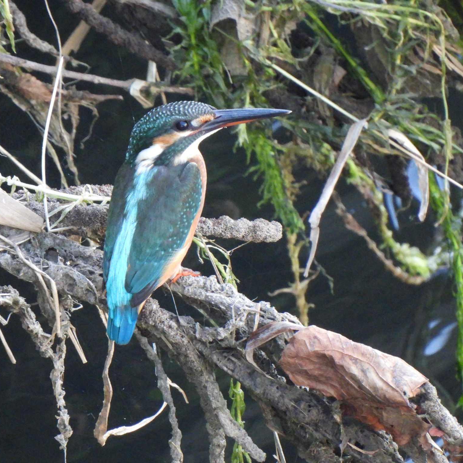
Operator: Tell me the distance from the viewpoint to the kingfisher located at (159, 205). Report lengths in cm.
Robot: about 47.7 centimeters
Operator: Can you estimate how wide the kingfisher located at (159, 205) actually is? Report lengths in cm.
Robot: about 4.7 centimeters
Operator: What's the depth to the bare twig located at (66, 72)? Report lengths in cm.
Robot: about 51.0 centimeters
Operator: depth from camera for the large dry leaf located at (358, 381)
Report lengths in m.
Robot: about 0.379 meters
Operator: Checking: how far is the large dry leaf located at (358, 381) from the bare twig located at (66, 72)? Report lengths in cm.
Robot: about 24.7 centimeters
